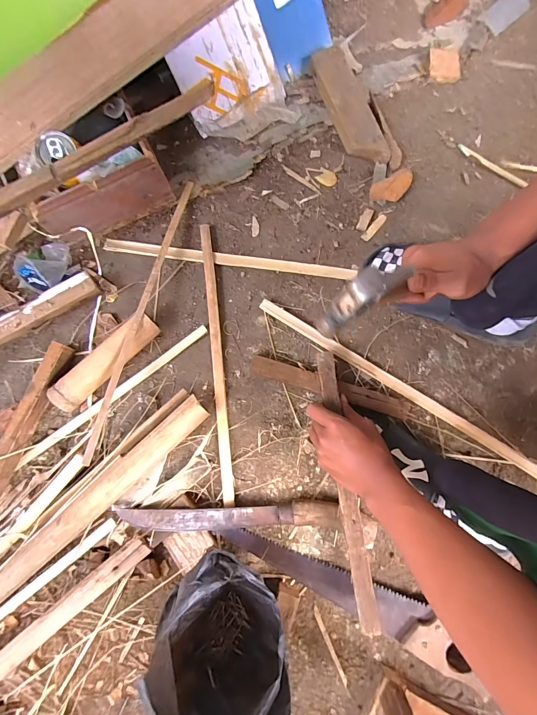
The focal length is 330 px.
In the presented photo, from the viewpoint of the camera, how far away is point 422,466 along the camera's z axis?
1.384 ft

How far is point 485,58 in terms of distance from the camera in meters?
0.641

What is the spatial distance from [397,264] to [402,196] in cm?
15.0

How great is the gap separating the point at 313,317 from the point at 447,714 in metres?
0.554

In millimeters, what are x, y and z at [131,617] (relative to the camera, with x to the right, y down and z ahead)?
(-196, 372, 469)

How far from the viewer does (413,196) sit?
1.894 ft

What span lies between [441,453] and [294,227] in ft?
1.418

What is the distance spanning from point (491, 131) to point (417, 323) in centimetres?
40.3

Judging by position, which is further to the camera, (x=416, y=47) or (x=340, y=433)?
(x=416, y=47)

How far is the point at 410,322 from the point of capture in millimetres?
533

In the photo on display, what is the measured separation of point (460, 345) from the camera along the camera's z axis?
0.529 m

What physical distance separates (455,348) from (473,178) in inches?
12.53

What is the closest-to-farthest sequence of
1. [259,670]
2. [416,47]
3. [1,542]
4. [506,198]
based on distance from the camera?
[259,670]
[1,542]
[506,198]
[416,47]

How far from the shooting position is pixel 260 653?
0.427m

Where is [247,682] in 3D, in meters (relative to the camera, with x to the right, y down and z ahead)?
(-0.027, 0.416, 0.420)

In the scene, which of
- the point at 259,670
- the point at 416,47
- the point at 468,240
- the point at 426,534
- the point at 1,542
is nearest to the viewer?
the point at 426,534

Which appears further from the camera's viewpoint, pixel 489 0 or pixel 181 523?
pixel 489 0

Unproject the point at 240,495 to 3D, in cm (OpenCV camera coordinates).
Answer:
(-4.2, 20.7, 49.2)

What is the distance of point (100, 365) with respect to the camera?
0.492 meters

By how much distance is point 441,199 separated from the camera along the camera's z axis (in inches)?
22.94

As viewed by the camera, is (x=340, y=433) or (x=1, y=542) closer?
(x=340, y=433)

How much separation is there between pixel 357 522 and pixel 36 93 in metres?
0.723

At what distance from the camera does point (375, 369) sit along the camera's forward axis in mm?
516
